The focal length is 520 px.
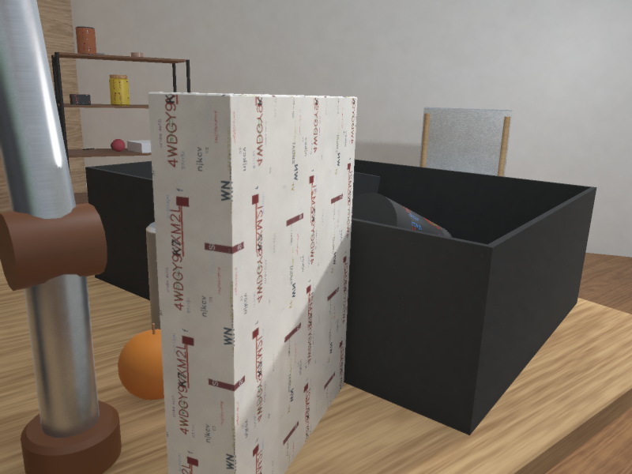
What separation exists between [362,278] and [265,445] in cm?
18.6

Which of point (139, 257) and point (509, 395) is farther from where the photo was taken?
point (139, 257)

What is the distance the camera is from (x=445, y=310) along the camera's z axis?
17.58 inches

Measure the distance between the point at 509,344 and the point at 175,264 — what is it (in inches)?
13.65

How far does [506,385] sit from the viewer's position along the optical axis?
52.5 cm

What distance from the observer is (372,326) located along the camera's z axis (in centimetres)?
49.7

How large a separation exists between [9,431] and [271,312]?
0.901 feet

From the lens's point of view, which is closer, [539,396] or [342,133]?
[342,133]

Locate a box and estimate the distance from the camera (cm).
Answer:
[250,272], 30.9 cm

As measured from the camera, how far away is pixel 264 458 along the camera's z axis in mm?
362

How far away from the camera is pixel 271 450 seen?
1.222 feet

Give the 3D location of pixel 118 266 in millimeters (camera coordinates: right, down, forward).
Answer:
(-285, 43, 758)

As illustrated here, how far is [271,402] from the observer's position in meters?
0.36

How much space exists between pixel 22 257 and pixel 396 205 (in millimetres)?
386

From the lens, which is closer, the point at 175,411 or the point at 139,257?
the point at 175,411

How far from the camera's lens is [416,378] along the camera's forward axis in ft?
1.57

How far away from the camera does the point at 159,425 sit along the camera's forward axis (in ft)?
1.50

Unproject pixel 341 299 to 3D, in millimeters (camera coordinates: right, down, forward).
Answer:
(24, 58, 483)
